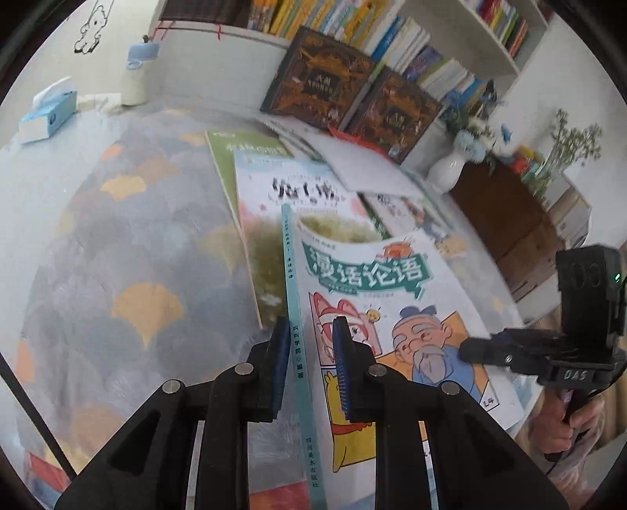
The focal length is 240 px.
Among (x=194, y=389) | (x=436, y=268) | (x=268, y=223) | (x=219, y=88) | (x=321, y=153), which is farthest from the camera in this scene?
(x=219, y=88)

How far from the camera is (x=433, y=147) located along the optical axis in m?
0.653

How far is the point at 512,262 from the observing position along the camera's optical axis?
56.9 centimetres

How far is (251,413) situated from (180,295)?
0.124 metres

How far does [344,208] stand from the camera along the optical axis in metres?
0.295

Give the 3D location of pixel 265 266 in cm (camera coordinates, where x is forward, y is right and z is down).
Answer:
(20.7, -4.0, 0.4)

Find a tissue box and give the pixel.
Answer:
(47, 114)

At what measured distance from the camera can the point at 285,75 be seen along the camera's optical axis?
41.1cm

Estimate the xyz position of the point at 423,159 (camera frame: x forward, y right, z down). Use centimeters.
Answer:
(68.9, 37.4, -34.0)

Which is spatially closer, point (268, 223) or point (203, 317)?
point (203, 317)

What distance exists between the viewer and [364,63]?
0.405 metres

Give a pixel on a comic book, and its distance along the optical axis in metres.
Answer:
(372, 283), 0.198 metres

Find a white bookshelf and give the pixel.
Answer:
[450, 35]

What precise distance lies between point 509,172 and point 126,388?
90.9cm

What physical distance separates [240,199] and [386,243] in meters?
0.156

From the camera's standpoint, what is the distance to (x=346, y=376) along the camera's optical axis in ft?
0.256

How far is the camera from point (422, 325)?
166mm

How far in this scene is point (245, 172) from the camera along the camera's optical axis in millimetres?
260

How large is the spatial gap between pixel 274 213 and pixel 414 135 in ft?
1.792

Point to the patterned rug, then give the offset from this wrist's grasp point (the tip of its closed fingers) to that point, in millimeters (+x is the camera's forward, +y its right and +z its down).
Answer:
[137, 274], offset (17, -132, -25)

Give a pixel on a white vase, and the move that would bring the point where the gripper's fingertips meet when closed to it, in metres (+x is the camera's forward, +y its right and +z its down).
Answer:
(447,168), offset (0.478, 0.413, -0.318)

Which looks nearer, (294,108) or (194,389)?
(194,389)
